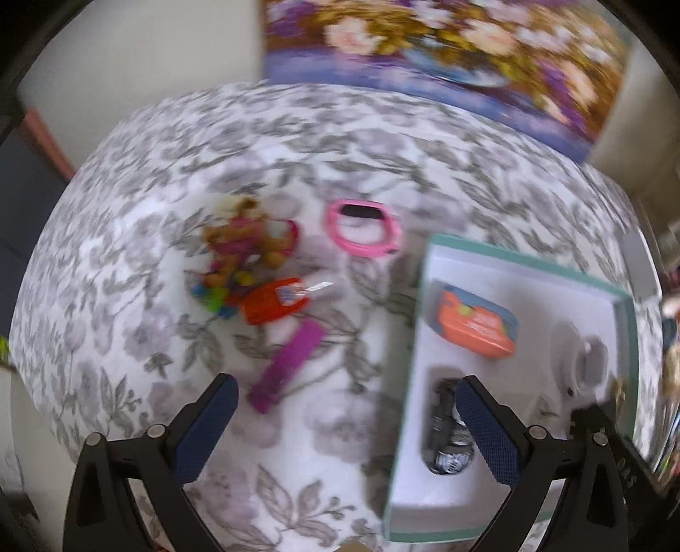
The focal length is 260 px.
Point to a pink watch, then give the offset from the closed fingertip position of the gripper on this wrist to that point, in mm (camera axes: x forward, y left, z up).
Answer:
(364, 227), offset (94, -17, 97)

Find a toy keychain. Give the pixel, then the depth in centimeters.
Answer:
(242, 246), 16.9 centimeters

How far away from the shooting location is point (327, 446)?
0.17 meters

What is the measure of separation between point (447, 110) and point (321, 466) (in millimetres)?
462

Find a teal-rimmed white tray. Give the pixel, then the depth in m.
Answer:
(527,258), 0.183 m

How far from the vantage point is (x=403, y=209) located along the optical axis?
0.23 metres

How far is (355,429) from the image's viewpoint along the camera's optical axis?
0.564ft

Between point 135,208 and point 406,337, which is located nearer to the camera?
point 406,337

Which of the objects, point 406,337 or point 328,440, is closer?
point 328,440

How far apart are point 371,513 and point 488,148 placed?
41.7 centimetres

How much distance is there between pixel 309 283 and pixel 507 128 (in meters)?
0.40

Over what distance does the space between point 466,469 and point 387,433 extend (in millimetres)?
73

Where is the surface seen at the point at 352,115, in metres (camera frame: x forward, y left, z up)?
(0.284, -0.011, 0.243)

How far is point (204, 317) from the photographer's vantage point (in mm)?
201

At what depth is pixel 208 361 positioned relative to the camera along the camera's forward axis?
0.618 ft

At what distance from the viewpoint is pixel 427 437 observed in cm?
16.5

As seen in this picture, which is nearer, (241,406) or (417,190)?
(241,406)

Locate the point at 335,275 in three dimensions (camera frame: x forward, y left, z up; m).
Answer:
(0.211, 0.008, 0.019)

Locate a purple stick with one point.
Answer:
[289, 372]

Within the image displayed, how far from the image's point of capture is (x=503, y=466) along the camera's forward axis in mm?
60

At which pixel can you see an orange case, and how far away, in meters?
(478, 329), 0.169 meters

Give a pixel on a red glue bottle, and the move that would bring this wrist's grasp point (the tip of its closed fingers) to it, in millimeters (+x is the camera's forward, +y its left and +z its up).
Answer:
(274, 304), offset (55, 50, 31)

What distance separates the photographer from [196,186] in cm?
24.7
